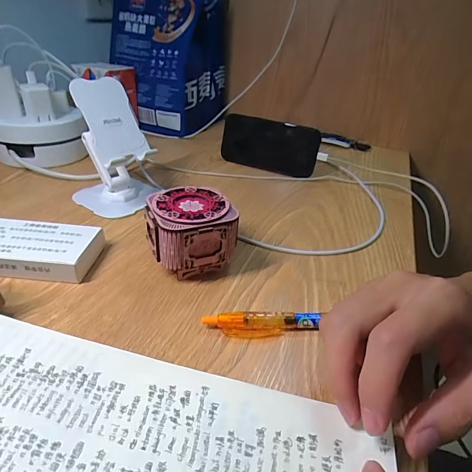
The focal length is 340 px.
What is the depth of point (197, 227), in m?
0.267
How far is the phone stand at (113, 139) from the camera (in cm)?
37.3
